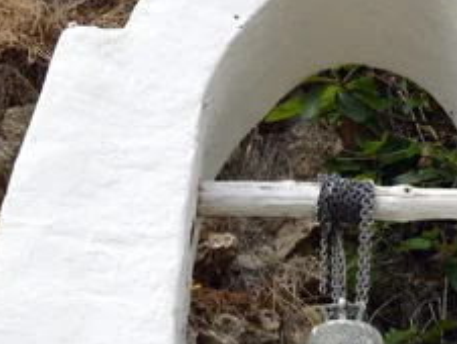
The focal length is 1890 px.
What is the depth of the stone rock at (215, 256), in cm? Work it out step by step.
Edges: (215, 232), (215, 288)
Real size ≈ 23.6 cm
Apparent size = 288 − 232 = 56 px
Depth = focal length × real size ÷ apparent size = 1890 × 23.6 ÷ 56 = 796.5 cm
